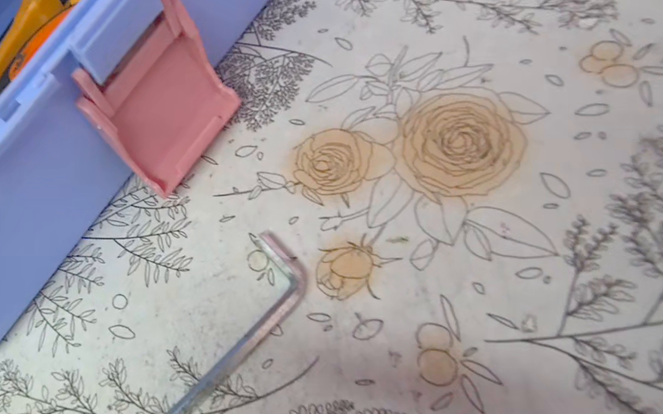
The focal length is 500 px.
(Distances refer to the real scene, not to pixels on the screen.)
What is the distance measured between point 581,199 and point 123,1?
149mm

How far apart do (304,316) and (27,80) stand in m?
0.11

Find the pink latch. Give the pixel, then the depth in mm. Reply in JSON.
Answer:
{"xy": [155, 114], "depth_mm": 172}

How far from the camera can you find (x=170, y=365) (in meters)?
0.16

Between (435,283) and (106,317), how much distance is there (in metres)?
0.12

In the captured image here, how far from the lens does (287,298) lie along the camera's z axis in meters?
0.17

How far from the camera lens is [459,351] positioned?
162mm

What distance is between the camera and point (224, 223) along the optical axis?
185 millimetres

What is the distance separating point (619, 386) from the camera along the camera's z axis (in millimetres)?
157

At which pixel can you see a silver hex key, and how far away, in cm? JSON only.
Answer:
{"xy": [238, 354], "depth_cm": 16.1}

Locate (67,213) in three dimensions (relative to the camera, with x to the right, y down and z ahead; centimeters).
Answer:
(-9.8, 0.2, 16.8)

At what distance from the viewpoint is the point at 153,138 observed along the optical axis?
0.571ft

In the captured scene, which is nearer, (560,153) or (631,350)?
(631,350)

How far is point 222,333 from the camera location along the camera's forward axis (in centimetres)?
16.8

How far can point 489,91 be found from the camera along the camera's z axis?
199 millimetres

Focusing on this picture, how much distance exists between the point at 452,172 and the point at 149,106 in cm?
10.6

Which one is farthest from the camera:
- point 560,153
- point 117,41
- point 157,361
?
point 560,153

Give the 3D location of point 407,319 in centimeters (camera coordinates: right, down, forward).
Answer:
(2.1, 3.3, 16.7)

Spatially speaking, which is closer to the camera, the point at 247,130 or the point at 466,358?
the point at 466,358
